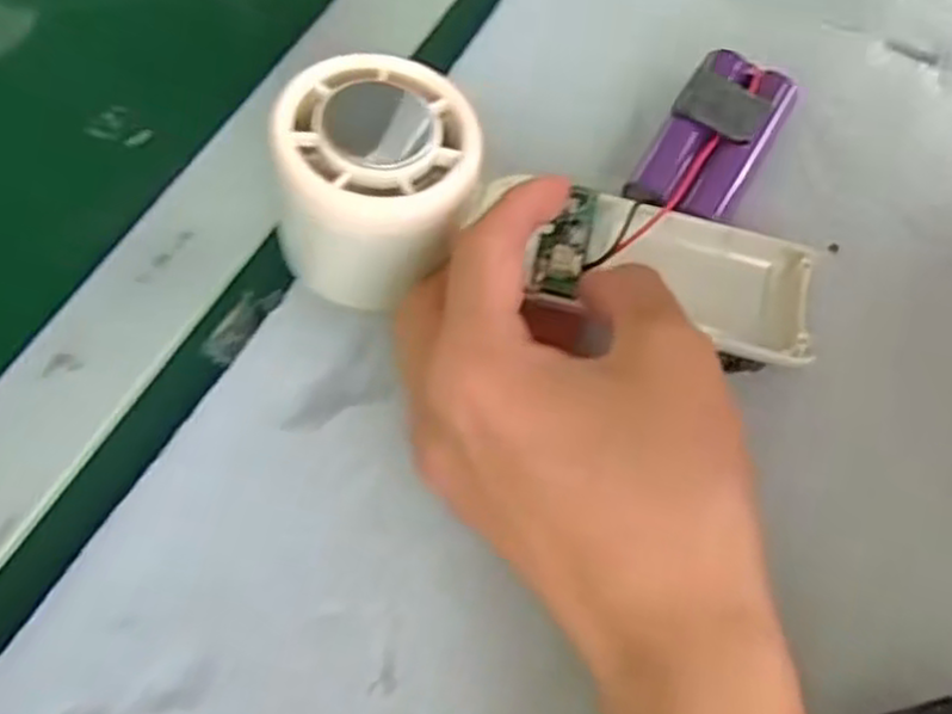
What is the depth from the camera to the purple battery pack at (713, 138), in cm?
29.1
